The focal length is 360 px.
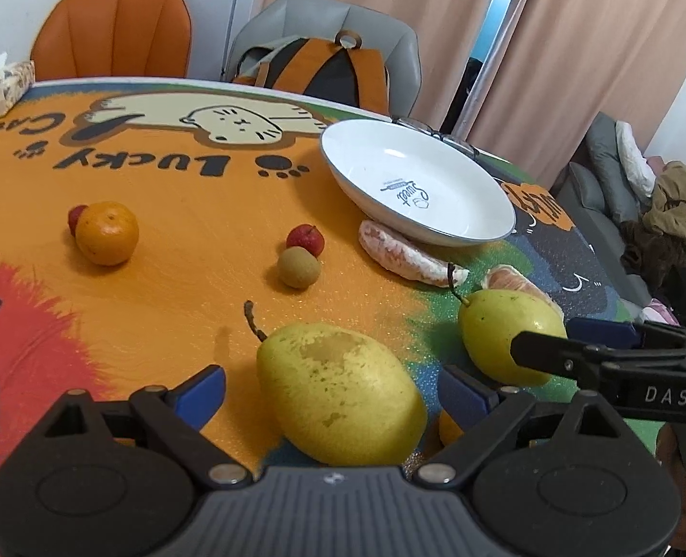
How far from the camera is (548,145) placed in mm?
1666

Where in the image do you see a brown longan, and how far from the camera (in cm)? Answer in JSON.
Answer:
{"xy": [298, 267], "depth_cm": 22.2}

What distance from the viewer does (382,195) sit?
334 mm

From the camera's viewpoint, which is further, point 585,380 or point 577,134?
point 577,134

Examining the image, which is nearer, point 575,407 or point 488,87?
point 575,407

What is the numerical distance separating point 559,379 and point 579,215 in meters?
1.880

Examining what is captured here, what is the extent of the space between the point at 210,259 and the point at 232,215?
0.051 m

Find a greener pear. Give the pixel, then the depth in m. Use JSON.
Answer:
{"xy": [504, 334], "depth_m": 0.197}

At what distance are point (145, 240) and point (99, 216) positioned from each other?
0.159 ft

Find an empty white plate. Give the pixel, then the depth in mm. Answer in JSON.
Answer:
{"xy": [418, 190], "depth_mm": 364}

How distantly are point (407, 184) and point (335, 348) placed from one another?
267mm

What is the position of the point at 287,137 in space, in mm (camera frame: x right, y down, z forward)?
(-62, -162, 385)

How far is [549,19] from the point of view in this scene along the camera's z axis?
1.124m

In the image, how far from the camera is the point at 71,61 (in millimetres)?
624

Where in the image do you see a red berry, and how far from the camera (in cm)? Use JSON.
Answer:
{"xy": [304, 238], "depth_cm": 24.1}

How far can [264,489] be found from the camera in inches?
2.13

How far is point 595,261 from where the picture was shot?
16.73 inches

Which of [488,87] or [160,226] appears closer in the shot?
[160,226]

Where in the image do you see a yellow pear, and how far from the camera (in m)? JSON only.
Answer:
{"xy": [341, 391], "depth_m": 0.133}

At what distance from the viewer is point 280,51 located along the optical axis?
0.692m

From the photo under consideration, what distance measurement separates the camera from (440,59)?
1.356m

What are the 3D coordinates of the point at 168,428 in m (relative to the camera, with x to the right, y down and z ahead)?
(-0.041, 0.035, 0.071)
